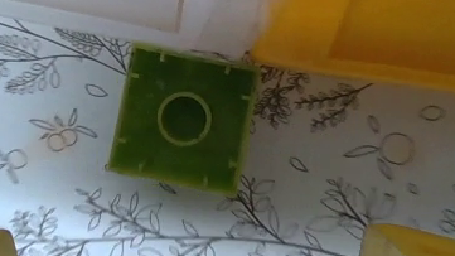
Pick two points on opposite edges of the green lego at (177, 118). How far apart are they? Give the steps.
Physical span ~ 3.1 cm
Edge pixels: (121, 107), (247, 132)
Span in pixels = sqrt((247 - 121)**2 + (132 - 107)**2) = 128 px
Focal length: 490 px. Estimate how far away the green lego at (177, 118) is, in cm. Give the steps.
Distance from the camera = focal length * physical span / span in pixels = 490 * 3.1 / 128 = 11.9 cm
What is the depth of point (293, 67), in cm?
10.7
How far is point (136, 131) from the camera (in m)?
0.121
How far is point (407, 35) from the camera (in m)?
0.098
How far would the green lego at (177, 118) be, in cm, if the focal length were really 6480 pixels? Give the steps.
Distance from the camera = focal length * physical span / span in pixels = 6480 * 3.1 / 128 = 156.9 cm
